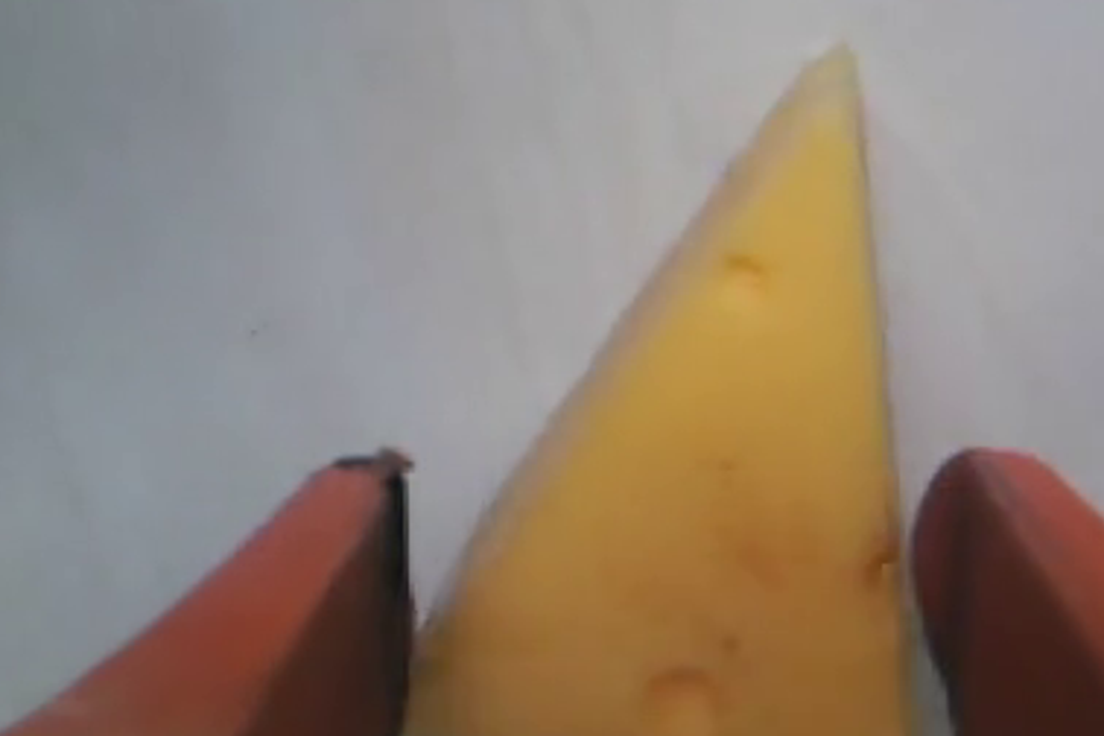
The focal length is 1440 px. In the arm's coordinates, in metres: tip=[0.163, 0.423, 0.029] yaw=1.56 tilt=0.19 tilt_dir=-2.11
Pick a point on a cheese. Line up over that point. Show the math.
Cheese: pixel (667, 638)
Where the gripper would land: (684, 553)
Error right in the picture ≈ -0.001 m
Error up in the picture ≈ -0.007 m
Picture right, in the arm's axes = (cos(yaw), sin(yaw)) = (cos(1.56), sin(1.56)) = (0.011, 1.000)
Picture up, in the arm's axes = (-sin(yaw), cos(yaw)) = (-1.000, 0.011)
Move = error right * picture right + error up * picture up = -0.001 * (0.011, 1.000) + (-0.007) * (-1.000, 0.011) = (0.007, -0.001) m
Target = tip + move = (0.163, 0.423) + (0.007, -0.001) = (0.170, 0.422) m
Length of the move = sqrt(0.007^2 + (-0.001)^2) = 0.007 m
Already lined up (within 0.02 m)? 0.007 < 0.02, so yes
